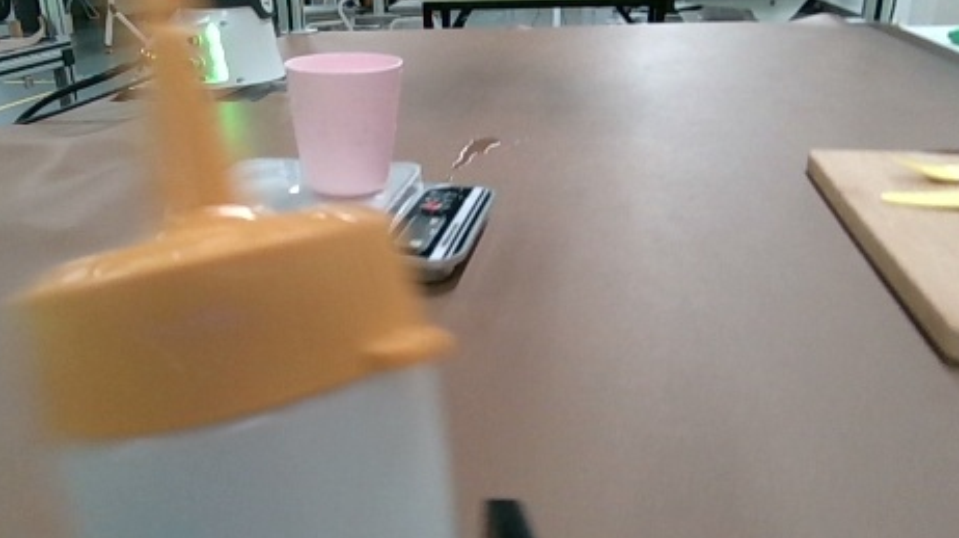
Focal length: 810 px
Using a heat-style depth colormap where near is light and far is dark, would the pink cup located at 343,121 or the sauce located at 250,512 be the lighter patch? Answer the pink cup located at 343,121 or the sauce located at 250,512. the sauce
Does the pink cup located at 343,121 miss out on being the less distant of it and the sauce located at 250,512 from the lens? yes
